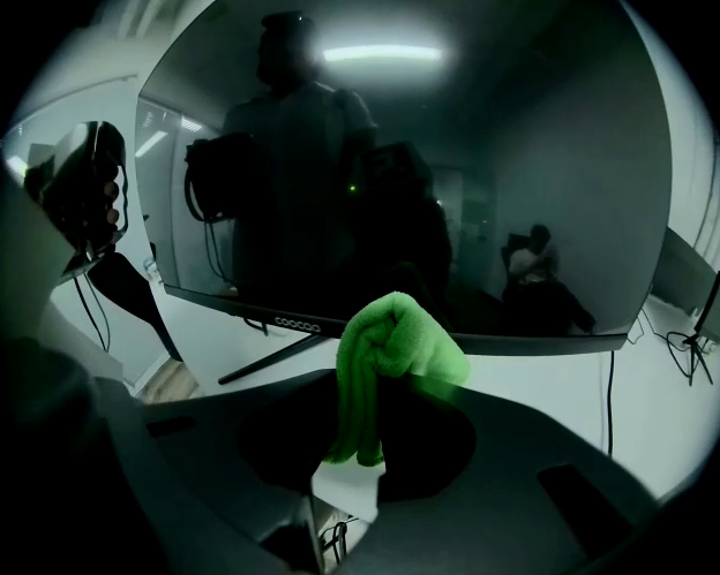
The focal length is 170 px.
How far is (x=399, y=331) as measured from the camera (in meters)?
0.10

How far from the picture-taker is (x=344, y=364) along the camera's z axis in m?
0.09

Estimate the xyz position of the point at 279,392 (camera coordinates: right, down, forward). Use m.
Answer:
(-0.034, 0.045, 0.064)

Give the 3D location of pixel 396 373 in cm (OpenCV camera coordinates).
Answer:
(2.0, 4.9, 9.1)

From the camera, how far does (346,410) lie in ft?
0.29

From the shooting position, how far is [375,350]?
0.10 m

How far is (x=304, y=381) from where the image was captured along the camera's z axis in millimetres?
79

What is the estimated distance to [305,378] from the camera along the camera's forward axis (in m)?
0.08

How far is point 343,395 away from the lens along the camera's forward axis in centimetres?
9.2

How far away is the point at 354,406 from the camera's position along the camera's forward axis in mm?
90
